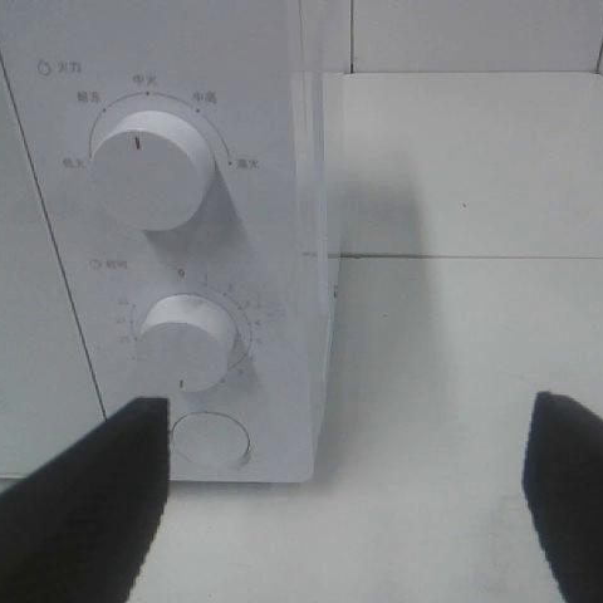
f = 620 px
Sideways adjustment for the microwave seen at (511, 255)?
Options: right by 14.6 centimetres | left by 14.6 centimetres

right by 14.6 centimetres

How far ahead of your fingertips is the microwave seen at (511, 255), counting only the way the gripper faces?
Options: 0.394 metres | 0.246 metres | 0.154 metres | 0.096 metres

0.394 metres

